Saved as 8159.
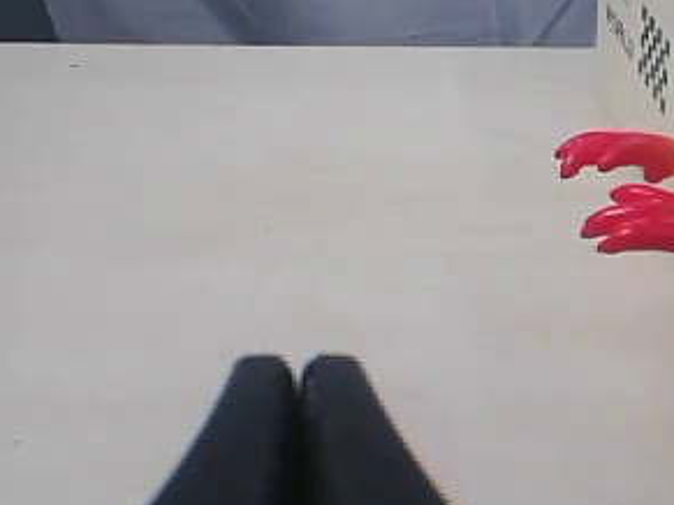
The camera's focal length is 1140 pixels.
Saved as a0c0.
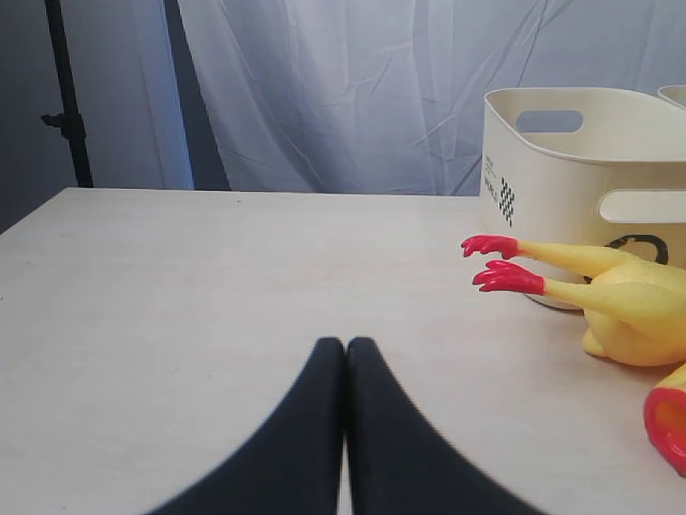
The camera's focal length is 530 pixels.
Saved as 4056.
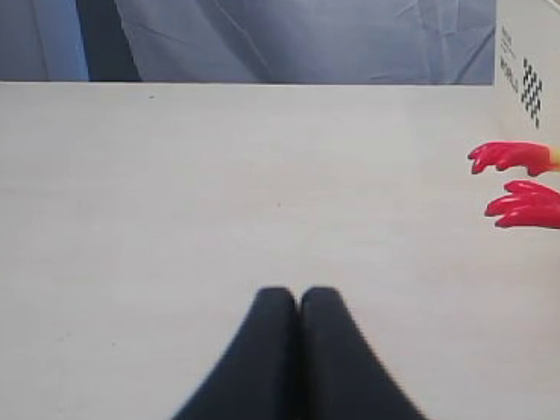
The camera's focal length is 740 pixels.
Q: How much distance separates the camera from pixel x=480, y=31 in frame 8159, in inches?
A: Seen from the camera, pixel x=480, y=31 in frame 8159 lies at a depth of 33.9 inches.
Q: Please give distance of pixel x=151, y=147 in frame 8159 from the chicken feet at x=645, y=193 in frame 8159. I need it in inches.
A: Straight-line distance, pixel x=151, y=147 in frame 8159 to the chicken feet at x=645, y=193 in frame 8159: 11.4 inches.
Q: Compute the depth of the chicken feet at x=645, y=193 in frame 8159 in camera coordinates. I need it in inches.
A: The range from the camera to the chicken feet at x=645, y=193 in frame 8159 is 14.6 inches.
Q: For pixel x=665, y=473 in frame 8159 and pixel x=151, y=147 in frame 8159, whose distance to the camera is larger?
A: For pixel x=665, y=473 in frame 8159 versus pixel x=151, y=147 in frame 8159, the deeper object is pixel x=151, y=147 in frame 8159.
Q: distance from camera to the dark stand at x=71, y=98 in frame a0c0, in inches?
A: Relative to the camera, the dark stand at x=71, y=98 in frame a0c0 sits at a depth of 30.0 inches.
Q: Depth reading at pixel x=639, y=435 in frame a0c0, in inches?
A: The camera is separated from pixel x=639, y=435 in frame a0c0 by 13.7 inches.
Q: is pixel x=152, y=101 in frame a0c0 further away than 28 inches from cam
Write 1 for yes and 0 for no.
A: 1
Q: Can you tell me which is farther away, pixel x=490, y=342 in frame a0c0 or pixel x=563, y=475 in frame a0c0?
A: Seen from the camera, of pixel x=490, y=342 in frame a0c0 and pixel x=563, y=475 in frame a0c0 the further one is pixel x=490, y=342 in frame a0c0.
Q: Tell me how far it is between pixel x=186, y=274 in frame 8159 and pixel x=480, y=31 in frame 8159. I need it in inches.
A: Going straight from pixel x=186, y=274 in frame 8159 to pixel x=480, y=31 in frame 8159 covers 17.6 inches.
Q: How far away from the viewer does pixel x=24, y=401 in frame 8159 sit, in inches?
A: Relative to the camera, pixel x=24, y=401 in frame 8159 sits at a depth of 16.6 inches.
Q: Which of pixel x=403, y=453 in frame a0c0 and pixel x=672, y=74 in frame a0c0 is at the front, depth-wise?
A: From the camera's viewpoint, the closer of pixel x=403, y=453 in frame a0c0 and pixel x=672, y=74 in frame a0c0 is pixel x=403, y=453 in frame a0c0.
